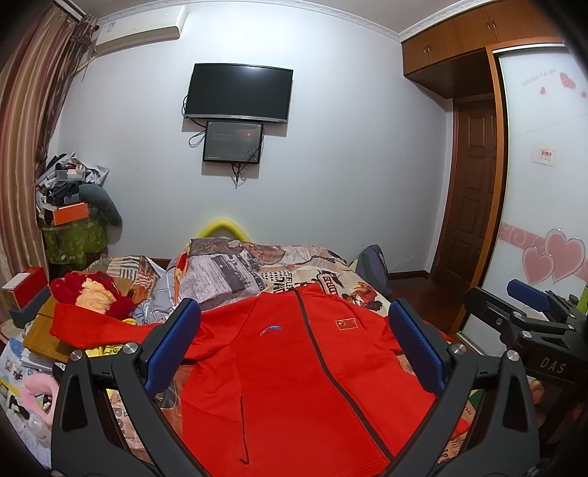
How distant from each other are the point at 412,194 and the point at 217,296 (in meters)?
1.914

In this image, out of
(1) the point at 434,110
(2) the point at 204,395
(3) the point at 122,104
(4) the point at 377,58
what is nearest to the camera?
(2) the point at 204,395

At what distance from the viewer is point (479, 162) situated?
1.452 m

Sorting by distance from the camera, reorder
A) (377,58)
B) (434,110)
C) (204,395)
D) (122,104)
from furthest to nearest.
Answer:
(434,110)
(377,58)
(122,104)
(204,395)

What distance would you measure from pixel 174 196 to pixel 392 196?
5.804 feet

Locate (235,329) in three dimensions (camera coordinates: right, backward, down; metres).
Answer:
(-0.158, -0.553, 0.250)

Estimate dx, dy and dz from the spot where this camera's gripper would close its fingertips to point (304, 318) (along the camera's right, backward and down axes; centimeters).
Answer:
(2.6, -44.0, 18.4)

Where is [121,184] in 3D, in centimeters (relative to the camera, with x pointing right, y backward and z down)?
(-129.7, -129.0, -38.6)

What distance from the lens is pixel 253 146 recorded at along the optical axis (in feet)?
4.585

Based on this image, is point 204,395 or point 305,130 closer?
point 204,395

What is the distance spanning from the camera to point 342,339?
508 mm

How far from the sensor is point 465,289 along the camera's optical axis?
5.302 ft

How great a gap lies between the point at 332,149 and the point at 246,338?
4.844 ft

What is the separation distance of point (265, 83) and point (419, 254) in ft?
7.031

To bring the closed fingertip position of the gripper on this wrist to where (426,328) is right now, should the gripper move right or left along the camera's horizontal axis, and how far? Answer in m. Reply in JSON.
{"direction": "right", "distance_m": 0.059}

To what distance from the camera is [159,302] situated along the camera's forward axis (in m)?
0.585

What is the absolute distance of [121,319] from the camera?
18.93 inches

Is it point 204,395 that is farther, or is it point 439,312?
point 439,312

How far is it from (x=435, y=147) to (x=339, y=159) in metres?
1.120

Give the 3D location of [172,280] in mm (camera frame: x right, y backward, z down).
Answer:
(-407, -661, 148)

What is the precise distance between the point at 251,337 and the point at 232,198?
1.199 meters

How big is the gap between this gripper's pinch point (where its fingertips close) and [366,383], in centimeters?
35.0

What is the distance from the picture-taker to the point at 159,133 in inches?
50.08

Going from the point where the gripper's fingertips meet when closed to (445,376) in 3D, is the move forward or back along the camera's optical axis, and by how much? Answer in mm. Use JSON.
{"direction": "back", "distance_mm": 71}

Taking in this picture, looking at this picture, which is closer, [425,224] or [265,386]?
[265,386]

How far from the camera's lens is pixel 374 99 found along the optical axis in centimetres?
155.0

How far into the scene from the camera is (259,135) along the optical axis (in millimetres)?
1386
